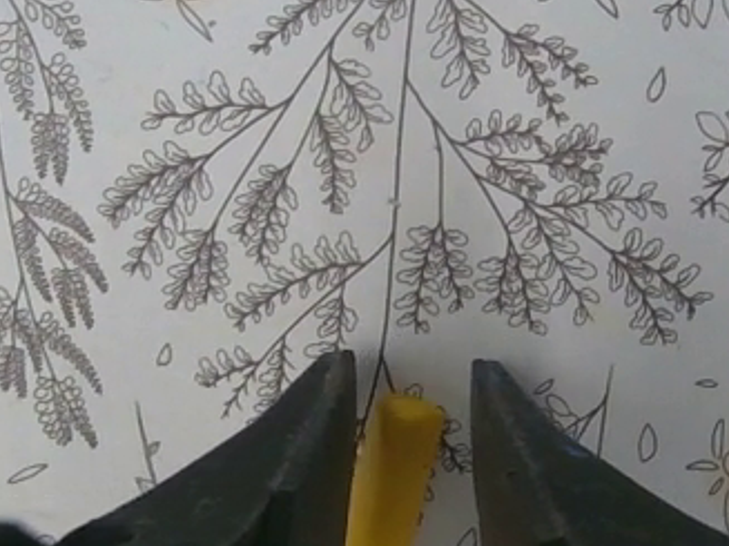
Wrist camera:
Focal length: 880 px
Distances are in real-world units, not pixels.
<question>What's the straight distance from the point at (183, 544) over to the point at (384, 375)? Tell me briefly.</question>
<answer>Straight-line distance, the point at (183, 544) to the point at (384, 375): 8.3cm.</answer>
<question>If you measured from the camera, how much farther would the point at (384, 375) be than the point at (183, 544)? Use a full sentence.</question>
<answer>Taking the point at (183, 544) as the reference, the point at (384, 375) is farther away by 8.1cm.</answer>
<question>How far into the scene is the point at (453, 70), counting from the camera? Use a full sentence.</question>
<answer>From the lens, the point at (453, 70) is about 14.8cm away.</answer>
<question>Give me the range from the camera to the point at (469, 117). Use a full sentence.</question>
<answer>The estimated depth of the point at (469, 117) from the camera is 14.8cm.</answer>
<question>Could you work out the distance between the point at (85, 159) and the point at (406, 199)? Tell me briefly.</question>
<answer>Straight-line distance, the point at (85, 159) to the point at (406, 199): 5.9cm.</answer>
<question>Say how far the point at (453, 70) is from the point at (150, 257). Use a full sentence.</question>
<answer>The point at (150, 257) lies at a distance from the point at (453, 70) of about 6.3cm.</answer>
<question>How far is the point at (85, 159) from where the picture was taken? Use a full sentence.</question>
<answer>In camera coordinates, the point at (85, 159) has a depth of 16.0cm.</answer>
